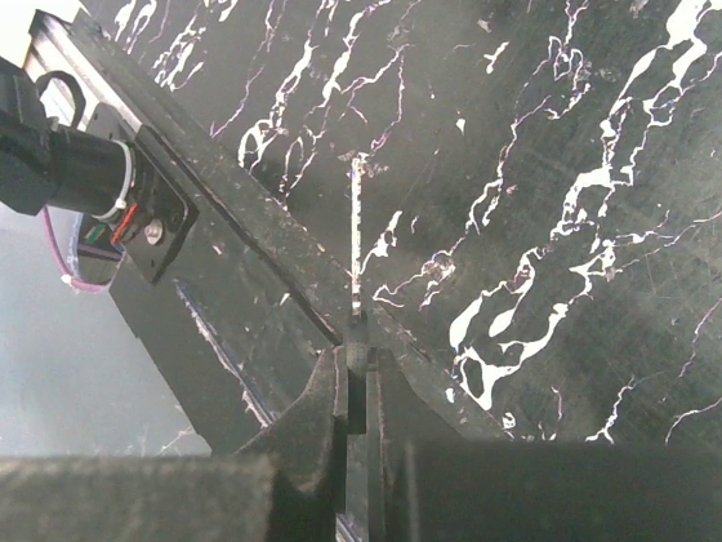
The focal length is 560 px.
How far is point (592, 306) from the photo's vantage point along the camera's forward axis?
223mm

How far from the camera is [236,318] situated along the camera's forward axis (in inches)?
14.29

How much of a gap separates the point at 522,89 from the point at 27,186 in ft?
1.065

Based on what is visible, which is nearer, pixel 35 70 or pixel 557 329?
pixel 557 329

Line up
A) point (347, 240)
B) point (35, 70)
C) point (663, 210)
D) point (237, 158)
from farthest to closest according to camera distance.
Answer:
point (35, 70) → point (237, 158) → point (347, 240) → point (663, 210)

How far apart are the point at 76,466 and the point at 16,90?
1.363 feet

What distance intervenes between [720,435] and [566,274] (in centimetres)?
8.0

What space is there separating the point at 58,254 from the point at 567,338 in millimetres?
466

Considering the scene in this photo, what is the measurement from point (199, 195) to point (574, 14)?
0.894 feet

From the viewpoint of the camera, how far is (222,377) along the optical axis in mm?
358

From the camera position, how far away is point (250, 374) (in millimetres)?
346

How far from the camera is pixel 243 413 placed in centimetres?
34.1

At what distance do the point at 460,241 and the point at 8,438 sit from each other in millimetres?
524

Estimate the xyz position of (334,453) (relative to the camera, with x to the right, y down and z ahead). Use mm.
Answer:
(-4, 25, 77)

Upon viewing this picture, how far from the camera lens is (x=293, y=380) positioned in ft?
1.062

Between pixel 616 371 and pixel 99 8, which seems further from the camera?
pixel 99 8

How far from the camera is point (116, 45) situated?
520 millimetres

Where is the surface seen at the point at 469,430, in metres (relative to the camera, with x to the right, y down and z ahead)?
(0.049, 0.072, 0.249)

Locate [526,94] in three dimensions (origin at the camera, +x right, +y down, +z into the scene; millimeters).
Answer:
(75, -80, 254)

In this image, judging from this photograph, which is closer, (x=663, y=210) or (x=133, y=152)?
(x=663, y=210)

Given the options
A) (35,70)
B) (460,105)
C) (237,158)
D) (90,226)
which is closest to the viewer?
(460,105)

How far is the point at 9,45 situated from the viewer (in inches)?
25.42

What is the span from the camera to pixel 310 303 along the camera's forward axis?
326mm
